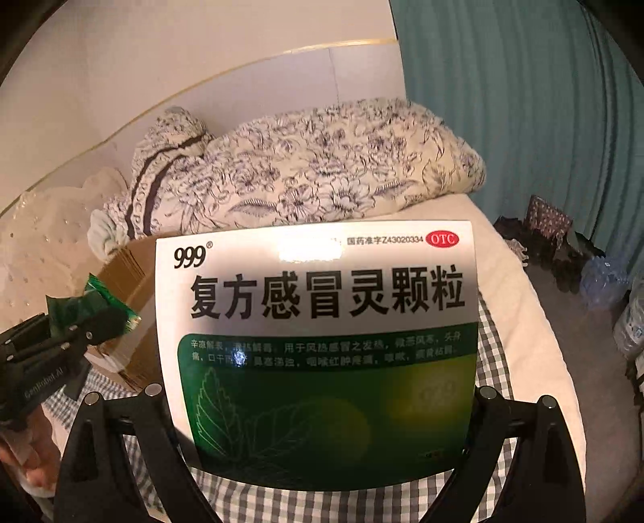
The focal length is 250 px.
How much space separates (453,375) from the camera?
6.3cm

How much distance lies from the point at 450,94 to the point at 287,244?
1386 millimetres

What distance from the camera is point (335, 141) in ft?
2.22

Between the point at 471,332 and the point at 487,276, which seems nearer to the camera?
the point at 471,332

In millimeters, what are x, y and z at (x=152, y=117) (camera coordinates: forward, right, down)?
(1062, -1056, -959)

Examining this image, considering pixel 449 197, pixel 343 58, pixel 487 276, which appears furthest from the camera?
pixel 343 58

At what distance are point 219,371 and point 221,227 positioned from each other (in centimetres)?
58.8

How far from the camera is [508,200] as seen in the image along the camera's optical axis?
49.18 inches

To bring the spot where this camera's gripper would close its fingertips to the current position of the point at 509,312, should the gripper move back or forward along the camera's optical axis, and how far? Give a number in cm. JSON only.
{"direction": "forward", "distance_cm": 17.4}

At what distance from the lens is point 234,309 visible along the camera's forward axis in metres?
0.07

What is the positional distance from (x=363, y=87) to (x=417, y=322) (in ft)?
4.11

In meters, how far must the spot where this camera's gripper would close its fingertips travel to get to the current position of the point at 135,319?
0.15

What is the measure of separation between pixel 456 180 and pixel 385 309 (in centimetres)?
66.7

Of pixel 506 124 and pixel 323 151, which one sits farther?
pixel 506 124

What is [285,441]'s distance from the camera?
0.06 m

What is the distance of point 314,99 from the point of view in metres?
1.00

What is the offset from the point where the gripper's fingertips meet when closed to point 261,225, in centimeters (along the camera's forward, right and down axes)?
(46.0, -14.9, -14.6)

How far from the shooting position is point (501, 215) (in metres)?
1.32

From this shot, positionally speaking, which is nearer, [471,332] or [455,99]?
[471,332]

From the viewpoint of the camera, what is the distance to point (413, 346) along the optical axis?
0.07 metres

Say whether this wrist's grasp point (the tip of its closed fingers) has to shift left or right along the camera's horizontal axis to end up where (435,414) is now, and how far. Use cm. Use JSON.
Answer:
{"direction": "right", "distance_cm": 3.4}

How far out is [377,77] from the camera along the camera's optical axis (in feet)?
2.92

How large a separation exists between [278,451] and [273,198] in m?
0.57

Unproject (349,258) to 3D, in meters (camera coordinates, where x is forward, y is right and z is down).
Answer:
(0.070, 0.008, -0.004)

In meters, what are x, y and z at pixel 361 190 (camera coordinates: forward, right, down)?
(0.564, 0.095, -0.191)

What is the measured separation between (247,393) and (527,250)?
1.70 m

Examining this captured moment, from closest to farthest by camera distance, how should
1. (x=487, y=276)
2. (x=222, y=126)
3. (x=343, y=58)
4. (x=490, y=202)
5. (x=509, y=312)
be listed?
(x=509, y=312) < (x=487, y=276) < (x=343, y=58) < (x=222, y=126) < (x=490, y=202)
